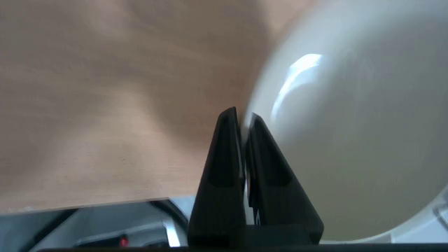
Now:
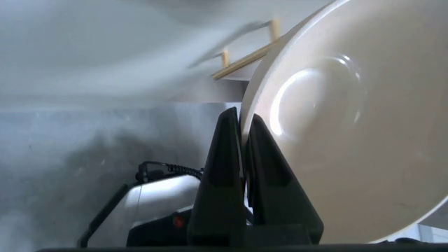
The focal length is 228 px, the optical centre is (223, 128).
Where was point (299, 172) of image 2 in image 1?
out of view
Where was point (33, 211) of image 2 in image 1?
out of view
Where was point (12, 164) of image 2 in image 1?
out of view
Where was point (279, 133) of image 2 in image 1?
out of view
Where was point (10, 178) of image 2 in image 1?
out of view
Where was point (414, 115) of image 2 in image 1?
out of view
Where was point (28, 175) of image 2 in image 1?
out of view
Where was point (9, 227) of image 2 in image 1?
out of view
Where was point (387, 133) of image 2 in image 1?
out of view
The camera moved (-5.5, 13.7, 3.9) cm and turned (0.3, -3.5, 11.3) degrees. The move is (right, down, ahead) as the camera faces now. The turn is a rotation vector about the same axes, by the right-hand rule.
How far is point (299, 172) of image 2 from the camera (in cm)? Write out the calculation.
In image 1: out of view, so can't triangulate
Estimated depth ≈ 15.8 cm
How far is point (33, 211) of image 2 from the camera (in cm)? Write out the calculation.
In image 1: out of view, so can't triangulate
Estimated depth ≈ 60.0 cm
